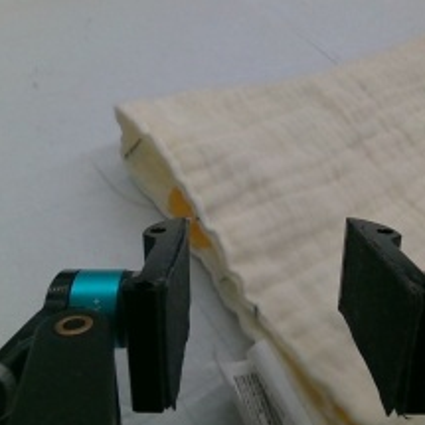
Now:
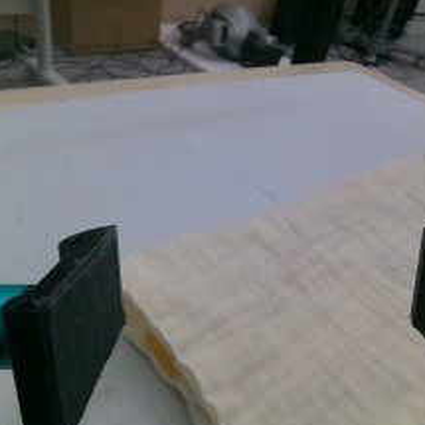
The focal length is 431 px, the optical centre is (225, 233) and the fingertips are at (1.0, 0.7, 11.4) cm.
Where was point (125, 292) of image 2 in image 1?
[149, 136]
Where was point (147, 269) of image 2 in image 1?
[176, 116]
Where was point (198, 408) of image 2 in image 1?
[225, 280]
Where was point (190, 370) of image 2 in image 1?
[216, 235]
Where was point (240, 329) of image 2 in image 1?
[287, 191]
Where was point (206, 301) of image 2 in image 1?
[247, 156]
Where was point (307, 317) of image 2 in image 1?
[373, 186]
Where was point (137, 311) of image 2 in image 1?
[161, 160]
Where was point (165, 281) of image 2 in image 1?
[197, 131]
